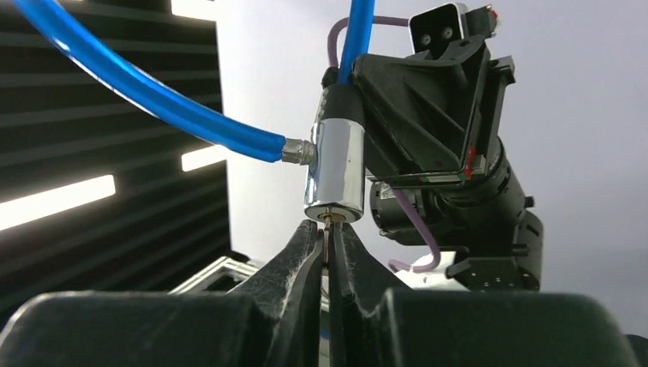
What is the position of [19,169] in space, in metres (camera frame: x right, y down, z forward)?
(-1.702, -0.079, 2.102)

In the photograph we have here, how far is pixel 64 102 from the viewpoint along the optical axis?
2.123m

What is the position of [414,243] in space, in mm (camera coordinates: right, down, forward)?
(88, 58, 358)

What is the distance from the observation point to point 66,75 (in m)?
2.068

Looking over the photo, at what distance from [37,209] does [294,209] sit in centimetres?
210.7

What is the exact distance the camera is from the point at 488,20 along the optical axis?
0.270 m

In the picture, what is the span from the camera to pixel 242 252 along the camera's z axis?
3.357 feet

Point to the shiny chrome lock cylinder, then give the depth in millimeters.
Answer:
(337,166), 156 millimeters

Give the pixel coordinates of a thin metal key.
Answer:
[326, 243]

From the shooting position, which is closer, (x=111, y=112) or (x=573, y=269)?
(x=573, y=269)

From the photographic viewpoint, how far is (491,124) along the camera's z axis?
22.1 centimetres

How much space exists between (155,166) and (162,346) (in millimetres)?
2982

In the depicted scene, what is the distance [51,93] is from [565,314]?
8.529ft

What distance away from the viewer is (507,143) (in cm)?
63.4

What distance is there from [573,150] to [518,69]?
159 mm

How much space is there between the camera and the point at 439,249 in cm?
33.0

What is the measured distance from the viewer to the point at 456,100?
22.0 centimetres

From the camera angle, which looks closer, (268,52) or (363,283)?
(363,283)

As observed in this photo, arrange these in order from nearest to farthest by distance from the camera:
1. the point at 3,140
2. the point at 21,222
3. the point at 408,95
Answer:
the point at 408,95, the point at 3,140, the point at 21,222
